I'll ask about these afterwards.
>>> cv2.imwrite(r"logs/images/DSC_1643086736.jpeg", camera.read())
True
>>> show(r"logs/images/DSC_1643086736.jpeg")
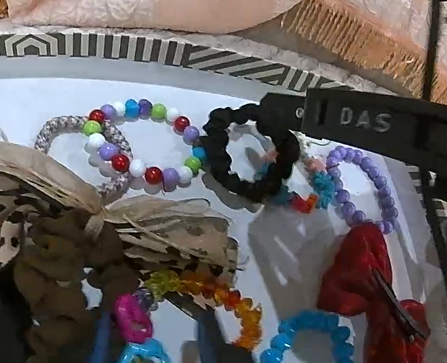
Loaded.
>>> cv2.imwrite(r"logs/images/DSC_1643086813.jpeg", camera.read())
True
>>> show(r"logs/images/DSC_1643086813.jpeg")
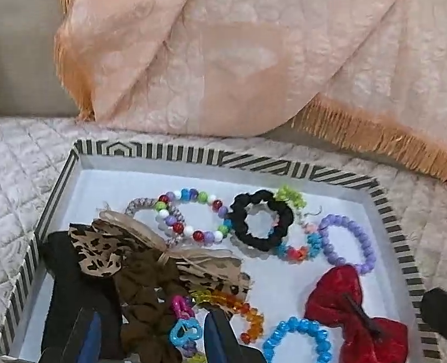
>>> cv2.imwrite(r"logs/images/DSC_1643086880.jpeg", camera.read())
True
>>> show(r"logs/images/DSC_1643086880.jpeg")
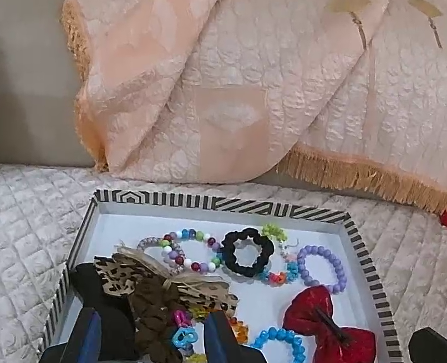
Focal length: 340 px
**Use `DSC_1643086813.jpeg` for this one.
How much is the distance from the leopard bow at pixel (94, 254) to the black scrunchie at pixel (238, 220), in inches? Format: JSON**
{"estimate_in": 5.2}

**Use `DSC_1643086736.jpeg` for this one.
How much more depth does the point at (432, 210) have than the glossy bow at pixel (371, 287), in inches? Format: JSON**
{"estimate_in": 1.9}

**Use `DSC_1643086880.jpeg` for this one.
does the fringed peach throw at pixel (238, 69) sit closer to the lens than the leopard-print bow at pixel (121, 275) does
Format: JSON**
{"estimate": false}

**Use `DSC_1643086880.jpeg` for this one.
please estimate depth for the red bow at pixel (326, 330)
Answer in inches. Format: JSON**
{"estimate_in": 11.8}

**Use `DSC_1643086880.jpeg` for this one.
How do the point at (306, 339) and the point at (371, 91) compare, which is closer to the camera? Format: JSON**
{"estimate": "point at (306, 339)"}

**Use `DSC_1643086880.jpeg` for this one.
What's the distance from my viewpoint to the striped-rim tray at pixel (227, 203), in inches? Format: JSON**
{"estimate_in": 16.4}

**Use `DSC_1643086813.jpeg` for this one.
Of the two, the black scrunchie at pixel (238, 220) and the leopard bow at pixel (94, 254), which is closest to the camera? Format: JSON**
{"estimate": "leopard bow"}

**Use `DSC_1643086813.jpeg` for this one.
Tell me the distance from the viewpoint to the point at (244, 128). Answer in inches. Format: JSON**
{"estimate_in": 16.5}

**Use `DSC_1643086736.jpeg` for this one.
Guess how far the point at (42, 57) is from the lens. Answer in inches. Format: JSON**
{"estimate_in": 7.6}

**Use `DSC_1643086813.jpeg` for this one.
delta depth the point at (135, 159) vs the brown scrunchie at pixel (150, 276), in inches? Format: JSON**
{"estimate_in": 4.6}

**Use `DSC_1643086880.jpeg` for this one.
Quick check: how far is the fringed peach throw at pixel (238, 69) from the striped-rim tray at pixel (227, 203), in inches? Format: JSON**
{"estimate_in": 7.1}

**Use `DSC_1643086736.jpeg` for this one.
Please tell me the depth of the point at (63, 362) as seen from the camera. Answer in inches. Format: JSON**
{"estimate_in": 2.9}

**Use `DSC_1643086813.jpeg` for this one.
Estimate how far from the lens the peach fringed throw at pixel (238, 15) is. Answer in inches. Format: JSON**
{"estimate_in": 14.2}

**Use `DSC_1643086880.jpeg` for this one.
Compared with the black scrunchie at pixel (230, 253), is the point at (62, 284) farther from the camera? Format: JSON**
{"estimate": false}

